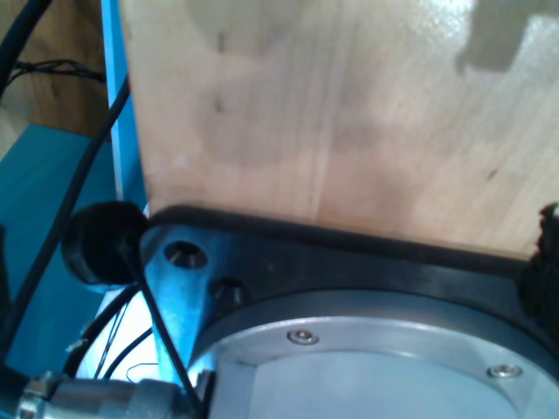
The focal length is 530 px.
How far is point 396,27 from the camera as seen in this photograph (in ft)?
0.32

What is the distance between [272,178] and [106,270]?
0.06 metres

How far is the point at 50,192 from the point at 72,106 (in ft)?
0.77

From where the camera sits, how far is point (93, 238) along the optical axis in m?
0.15

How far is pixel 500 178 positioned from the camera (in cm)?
11.9

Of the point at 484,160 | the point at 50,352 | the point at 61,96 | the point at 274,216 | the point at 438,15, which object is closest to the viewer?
the point at 438,15

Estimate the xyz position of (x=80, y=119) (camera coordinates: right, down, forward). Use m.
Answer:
(-0.491, -0.234, 1.338)

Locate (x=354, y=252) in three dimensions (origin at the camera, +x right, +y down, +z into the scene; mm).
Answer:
(20, 10, 136)

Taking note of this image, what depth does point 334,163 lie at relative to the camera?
0.12 metres

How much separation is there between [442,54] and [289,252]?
0.06 m

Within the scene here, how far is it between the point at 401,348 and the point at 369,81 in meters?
0.07

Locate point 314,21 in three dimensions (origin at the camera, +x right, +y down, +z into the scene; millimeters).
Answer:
(7, -36, 99)

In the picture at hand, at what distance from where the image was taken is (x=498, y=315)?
5.47 inches

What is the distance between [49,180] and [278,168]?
1.40 m

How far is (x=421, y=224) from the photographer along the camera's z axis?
0.13 metres

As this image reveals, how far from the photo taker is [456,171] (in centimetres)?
11.9

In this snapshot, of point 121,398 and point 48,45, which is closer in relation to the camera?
point 121,398

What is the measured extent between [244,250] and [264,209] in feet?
0.04

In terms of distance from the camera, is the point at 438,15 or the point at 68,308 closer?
the point at 438,15

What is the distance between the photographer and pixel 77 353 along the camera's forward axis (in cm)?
21.7

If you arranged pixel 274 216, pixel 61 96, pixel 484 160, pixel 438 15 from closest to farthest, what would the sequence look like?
pixel 438 15
pixel 484 160
pixel 274 216
pixel 61 96

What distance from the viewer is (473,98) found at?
0.347ft

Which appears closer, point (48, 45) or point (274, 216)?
point (274, 216)
